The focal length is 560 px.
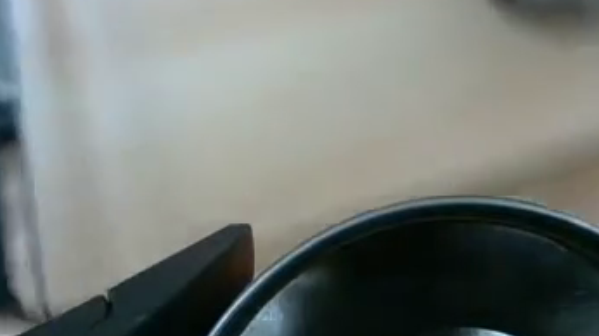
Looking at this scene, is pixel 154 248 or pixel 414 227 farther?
pixel 154 248

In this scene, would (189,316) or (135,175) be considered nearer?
(189,316)

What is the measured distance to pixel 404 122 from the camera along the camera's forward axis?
213 mm

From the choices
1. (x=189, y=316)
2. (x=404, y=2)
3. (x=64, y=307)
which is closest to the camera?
(x=189, y=316)

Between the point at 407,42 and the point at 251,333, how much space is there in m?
0.171

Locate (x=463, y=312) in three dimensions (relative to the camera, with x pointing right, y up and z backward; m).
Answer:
(0.025, -0.022, -0.083)

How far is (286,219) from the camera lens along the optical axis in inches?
7.82

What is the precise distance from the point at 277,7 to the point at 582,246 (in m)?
0.183

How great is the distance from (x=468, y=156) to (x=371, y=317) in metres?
0.135

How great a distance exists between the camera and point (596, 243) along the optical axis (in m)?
0.080

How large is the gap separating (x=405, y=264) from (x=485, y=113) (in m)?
0.145

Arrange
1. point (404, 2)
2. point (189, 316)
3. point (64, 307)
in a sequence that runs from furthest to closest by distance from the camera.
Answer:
point (404, 2) → point (64, 307) → point (189, 316)

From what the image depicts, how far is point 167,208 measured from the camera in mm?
203

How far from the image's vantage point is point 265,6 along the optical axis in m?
0.238

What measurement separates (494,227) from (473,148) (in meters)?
0.130

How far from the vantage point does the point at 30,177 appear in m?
0.212

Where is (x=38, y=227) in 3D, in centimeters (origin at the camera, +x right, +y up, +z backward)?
(-8.7, -2.0, -20.5)

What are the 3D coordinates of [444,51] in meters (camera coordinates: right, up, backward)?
(0.060, 0.048, -0.225)

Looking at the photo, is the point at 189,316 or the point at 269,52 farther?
the point at 269,52

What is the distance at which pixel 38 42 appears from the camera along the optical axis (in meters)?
0.235

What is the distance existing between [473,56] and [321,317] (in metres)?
0.169

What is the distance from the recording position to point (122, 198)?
0.674 feet

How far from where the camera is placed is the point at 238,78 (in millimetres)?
224
